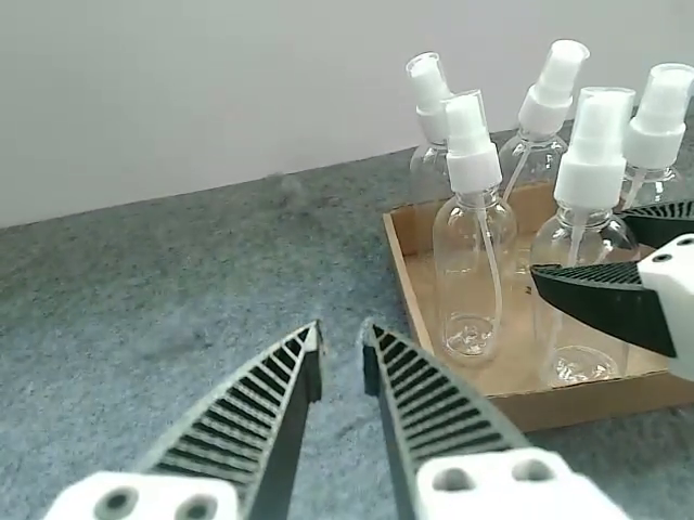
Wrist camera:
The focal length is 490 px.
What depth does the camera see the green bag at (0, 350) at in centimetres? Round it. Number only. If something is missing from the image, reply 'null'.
null

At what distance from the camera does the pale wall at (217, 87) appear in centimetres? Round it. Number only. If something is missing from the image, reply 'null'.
42

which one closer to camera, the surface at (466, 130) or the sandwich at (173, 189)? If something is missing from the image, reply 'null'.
null

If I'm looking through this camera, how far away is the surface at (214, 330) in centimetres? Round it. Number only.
33

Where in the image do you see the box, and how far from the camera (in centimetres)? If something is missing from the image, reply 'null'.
(403, 270), 28 centimeters

